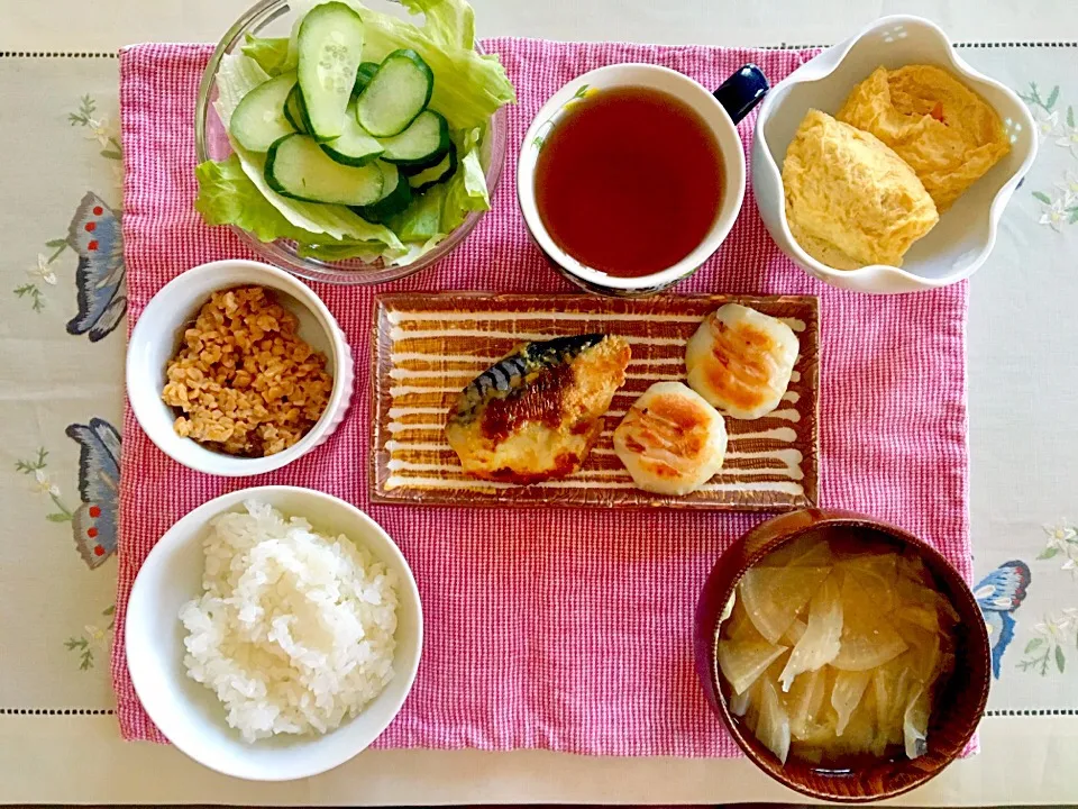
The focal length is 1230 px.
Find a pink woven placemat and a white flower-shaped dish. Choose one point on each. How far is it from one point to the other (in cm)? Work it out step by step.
Pink woven placemat: at (550, 572), depth ≈ 53.8 cm
White flower-shaped dish: at (829, 94), depth ≈ 52.1 cm
Offset in the image plane ≈ 23.6 cm
Depth offset = 53.8 − 52.1 = 1.7 cm
Distance = √(offset in the image plane² + depth offset²) = √(23.6² + 1.7²) = 23.7 cm
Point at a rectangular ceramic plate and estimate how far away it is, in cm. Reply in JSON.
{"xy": [658, 353], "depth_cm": 53.5}
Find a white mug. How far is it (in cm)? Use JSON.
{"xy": [703, 106], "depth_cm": 49.6}
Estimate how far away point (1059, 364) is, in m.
0.555
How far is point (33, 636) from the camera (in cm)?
55.4
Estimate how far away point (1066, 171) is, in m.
0.560
